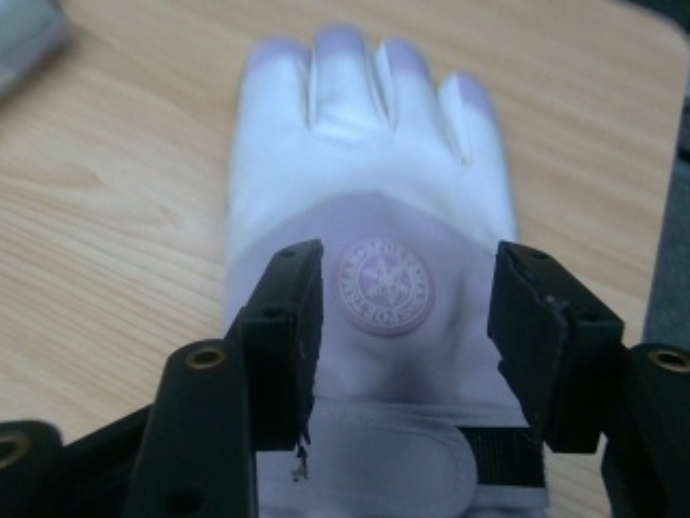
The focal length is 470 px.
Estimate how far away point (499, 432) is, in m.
0.129
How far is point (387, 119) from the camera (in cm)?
17.1
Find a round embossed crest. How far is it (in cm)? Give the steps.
Location: (376, 268)
Endpoints: (383, 240), (383, 335)
Apparent size = 335 - 240 = 95 px
Actual size ≈ 2.9 cm
Distance = focal length * actual size / apparent size = 470 * 2.9 / 95 = 14.3 cm
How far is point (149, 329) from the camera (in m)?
0.167
